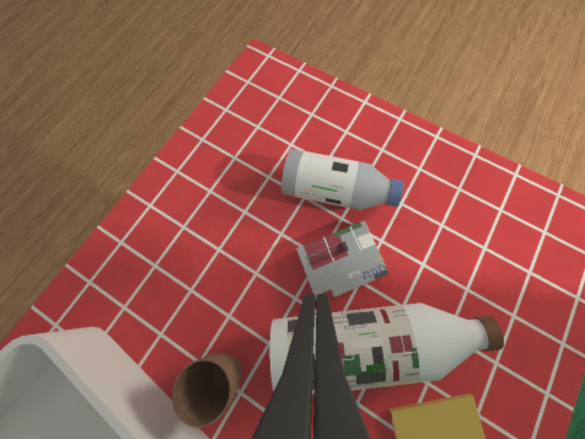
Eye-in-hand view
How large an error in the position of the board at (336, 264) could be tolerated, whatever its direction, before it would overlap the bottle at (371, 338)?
about 1 cm
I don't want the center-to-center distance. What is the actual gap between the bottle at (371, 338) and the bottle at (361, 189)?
about 10 cm
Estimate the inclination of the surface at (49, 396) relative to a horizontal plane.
about 0 degrees
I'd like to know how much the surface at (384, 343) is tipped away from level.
about 10 degrees
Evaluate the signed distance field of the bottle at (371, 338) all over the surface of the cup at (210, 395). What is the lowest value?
about 3 cm
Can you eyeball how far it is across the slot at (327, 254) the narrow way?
about 1 cm
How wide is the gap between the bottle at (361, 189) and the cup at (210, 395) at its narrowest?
about 17 cm
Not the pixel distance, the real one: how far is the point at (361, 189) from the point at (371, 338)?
about 14 cm
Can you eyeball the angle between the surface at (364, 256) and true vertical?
about 90 degrees
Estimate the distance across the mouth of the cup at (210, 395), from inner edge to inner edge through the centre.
about 4 cm
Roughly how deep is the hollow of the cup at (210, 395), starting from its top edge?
about 7 cm
